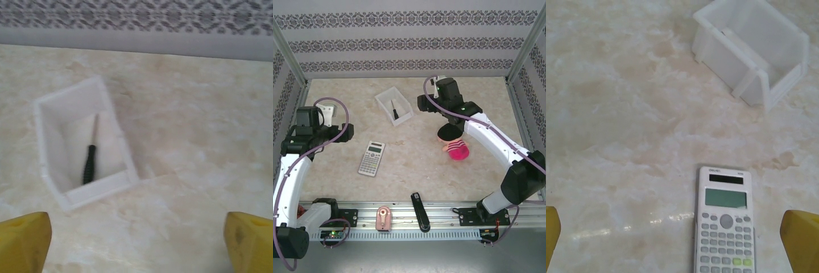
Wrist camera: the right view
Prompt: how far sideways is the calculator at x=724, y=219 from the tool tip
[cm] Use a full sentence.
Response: I need to move sideways to line up with the calculator at x=724, y=219, and the move is 7.4 cm to the right.

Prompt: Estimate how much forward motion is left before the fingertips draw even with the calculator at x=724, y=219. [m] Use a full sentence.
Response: Along the gripper's pointing direction, the calculator at x=724, y=219 lies ahead of the fingertips by 0.153 m.

